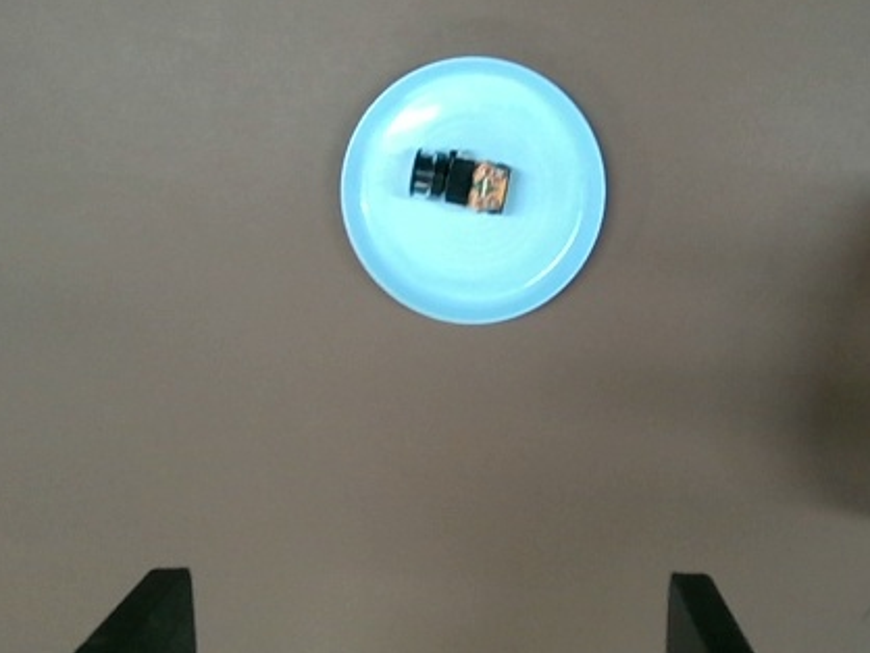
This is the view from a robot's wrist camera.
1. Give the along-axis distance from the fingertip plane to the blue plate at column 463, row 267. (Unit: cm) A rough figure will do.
About 43 centimeters
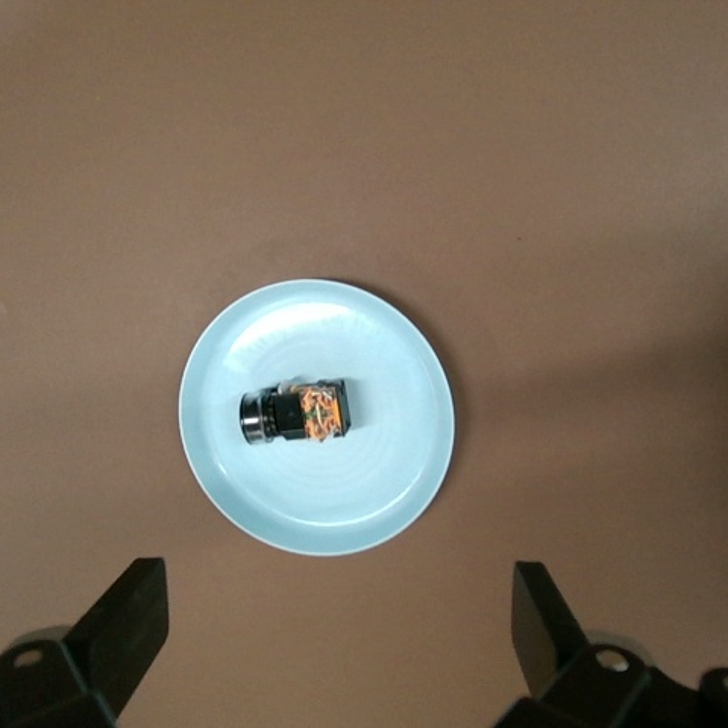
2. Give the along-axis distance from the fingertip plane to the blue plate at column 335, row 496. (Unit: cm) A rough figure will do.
About 24 centimeters
